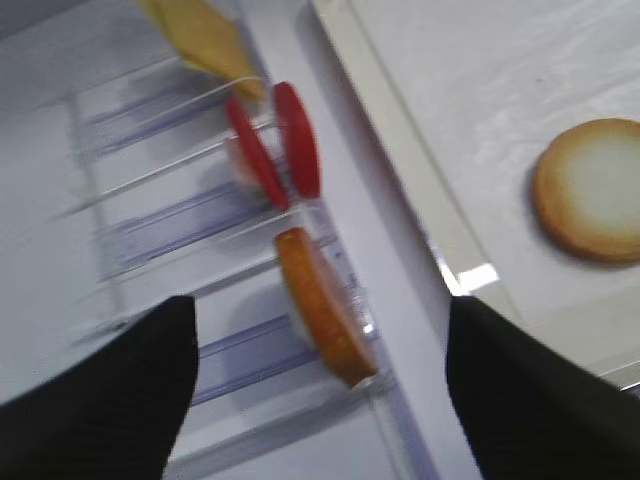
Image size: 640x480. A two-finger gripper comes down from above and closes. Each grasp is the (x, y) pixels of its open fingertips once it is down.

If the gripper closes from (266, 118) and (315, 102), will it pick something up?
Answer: Yes

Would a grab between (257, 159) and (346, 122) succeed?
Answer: No

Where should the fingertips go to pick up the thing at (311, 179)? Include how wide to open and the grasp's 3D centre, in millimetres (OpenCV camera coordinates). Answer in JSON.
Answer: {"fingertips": [[276, 150], [326, 131]], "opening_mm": 37, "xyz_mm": [-13, -52, 332]}

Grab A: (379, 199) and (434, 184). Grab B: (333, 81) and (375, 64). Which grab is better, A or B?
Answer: A

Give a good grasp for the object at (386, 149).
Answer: [[379, 179], [413, 163]]

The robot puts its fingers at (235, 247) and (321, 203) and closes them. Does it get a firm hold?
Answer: No

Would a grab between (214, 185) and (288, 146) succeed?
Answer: Yes

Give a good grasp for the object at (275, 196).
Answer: [[220, 175], [278, 148]]

